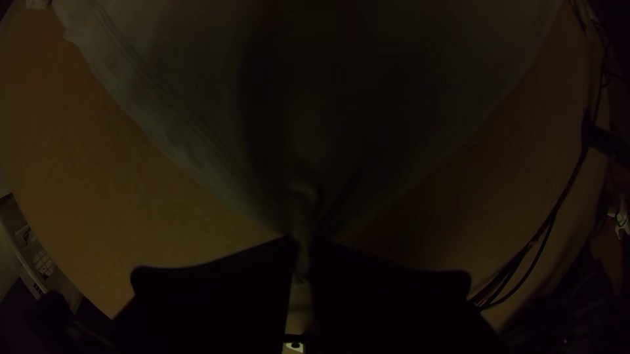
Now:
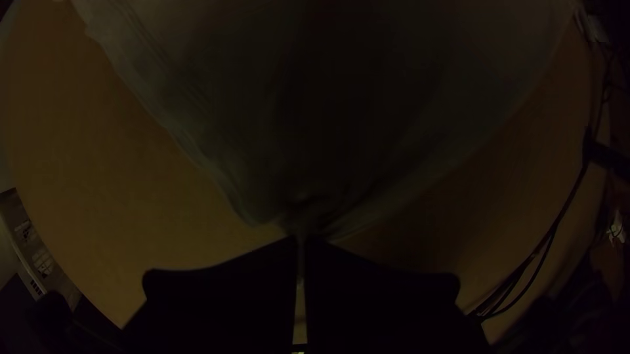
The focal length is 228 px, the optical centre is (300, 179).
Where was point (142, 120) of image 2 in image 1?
[116, 115]
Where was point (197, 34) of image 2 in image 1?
[162, 26]
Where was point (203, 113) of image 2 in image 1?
[168, 102]
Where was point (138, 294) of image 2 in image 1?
[127, 287]
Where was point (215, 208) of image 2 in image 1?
[187, 197]
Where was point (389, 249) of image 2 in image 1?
[369, 236]
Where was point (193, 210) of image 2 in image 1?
[166, 200]
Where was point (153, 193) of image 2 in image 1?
[130, 185]
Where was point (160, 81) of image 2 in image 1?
[130, 75]
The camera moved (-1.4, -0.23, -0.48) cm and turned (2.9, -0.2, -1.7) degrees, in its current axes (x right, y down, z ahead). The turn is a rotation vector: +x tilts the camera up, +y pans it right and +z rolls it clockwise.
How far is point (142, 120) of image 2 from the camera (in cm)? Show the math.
In image 1: (116, 115)
Lens distortion: too large to triangulate
Depth by eye: about 9.3 cm
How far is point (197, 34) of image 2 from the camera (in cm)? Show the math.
In image 1: (162, 26)
Lens distortion: too large to triangulate
Depth by eye: about 7.9 cm
